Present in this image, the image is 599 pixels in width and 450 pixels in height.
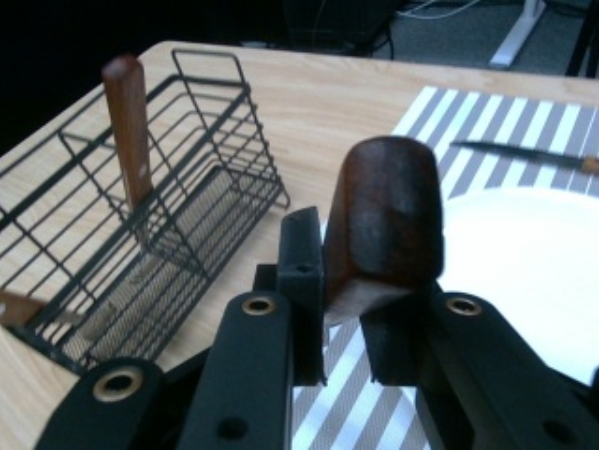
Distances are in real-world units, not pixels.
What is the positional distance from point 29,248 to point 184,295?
0.211 metres

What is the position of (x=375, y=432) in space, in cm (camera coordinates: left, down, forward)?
(-4.5, 12.2, 24.0)

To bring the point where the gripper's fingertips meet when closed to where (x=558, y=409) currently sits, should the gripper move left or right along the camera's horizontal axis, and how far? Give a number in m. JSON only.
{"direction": "right", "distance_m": 0.024}

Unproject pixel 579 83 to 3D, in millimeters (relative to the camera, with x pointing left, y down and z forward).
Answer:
(-276, -139, 400)

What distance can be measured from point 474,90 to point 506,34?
1.478 meters

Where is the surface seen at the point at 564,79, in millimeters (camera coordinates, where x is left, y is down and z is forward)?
(-267, -146, 409)

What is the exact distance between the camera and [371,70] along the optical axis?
1.647 ft

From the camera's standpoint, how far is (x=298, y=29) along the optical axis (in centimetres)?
178.3

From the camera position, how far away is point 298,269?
8.2 centimetres

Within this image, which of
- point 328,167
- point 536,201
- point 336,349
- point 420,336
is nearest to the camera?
point 420,336

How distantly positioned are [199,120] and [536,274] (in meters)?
0.408

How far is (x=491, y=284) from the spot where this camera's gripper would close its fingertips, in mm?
212

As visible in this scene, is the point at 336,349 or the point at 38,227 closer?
the point at 336,349

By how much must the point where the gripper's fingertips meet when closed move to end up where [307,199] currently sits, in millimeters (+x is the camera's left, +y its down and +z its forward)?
(0, -30, 266)

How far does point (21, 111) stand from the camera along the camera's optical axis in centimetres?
95.0

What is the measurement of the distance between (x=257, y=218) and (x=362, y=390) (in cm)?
15.2

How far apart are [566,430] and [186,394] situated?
53mm

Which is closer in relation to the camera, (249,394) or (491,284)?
(249,394)

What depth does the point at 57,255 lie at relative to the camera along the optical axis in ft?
1.330

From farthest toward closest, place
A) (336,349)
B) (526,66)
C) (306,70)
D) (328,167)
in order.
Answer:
(526,66) > (306,70) > (328,167) > (336,349)

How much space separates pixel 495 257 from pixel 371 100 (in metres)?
0.242

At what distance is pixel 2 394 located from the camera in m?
0.313

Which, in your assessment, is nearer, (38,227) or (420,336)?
(420,336)

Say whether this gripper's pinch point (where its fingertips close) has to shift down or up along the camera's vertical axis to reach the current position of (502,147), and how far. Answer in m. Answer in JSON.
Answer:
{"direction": "up", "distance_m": 0.076}

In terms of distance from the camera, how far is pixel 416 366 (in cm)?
8.0

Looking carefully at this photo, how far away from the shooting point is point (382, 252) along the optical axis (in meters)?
0.059

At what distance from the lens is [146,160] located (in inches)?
8.22
